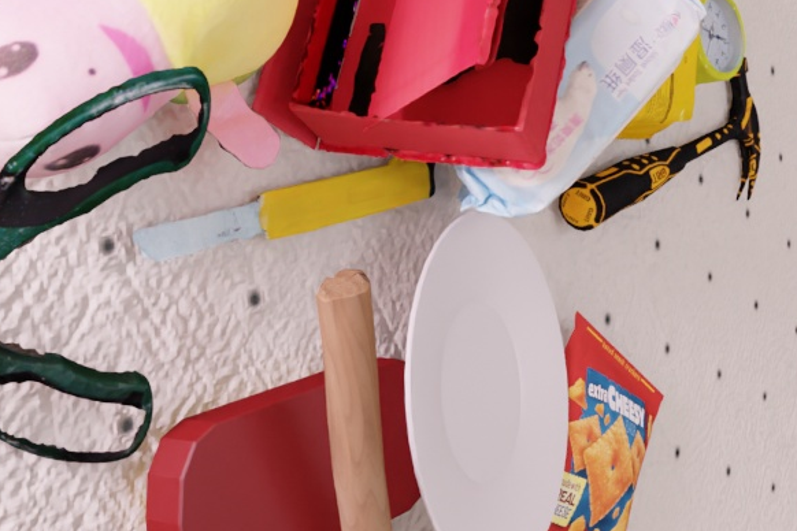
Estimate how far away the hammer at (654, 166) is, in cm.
99.8
